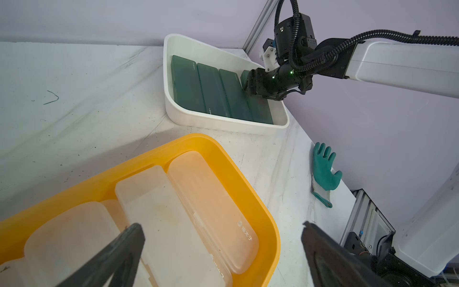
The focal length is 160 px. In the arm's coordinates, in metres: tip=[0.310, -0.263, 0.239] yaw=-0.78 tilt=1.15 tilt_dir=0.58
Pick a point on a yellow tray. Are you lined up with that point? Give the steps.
Yellow tray: at (96, 189)
Where the gripper would land, going straight down: (172, 252)
Gap right in the picture ≈ -0.110 m
Gap up in the picture ≈ 0.060 m
Picture right, in the arm's axes = (cos(yaw), sin(yaw)) = (cos(-0.78), sin(-0.78)) = (0.711, -0.703)
Picture up, in the arm's axes = (-sin(yaw), cos(yaw)) = (0.703, 0.711)
Move = gap right * picture right + gap up * picture up = -0.110 * (0.711, -0.703) + 0.060 * (0.703, 0.711) = (-0.036, 0.120) m
New position = tip + move = (0.310, -0.263) + (-0.036, 0.120) = (0.274, -0.143) m
Length of the move = sqrt((-0.036)^2 + 0.120^2) = 0.125 m
Lined up (within 0.02 m)? 0.125 >= 0.02, so no
